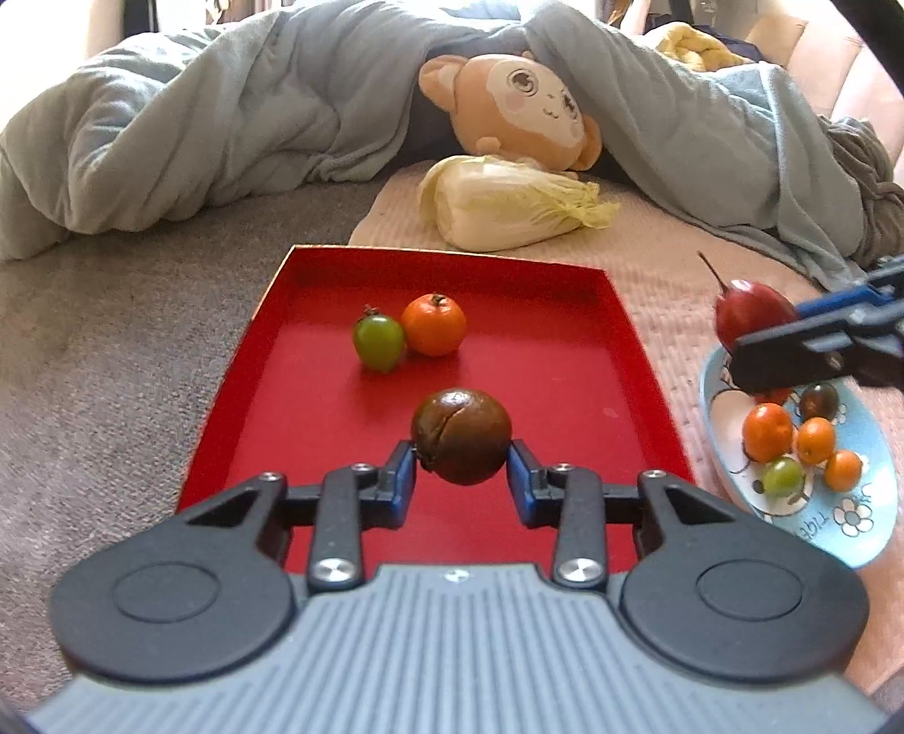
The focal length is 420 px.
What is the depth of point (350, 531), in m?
0.073
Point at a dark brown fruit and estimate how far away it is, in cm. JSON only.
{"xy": [459, 429], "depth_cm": 14.1}
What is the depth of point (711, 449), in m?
0.199
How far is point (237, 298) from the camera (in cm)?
30.3
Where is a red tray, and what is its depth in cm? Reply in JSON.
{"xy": [551, 343], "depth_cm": 28.6}
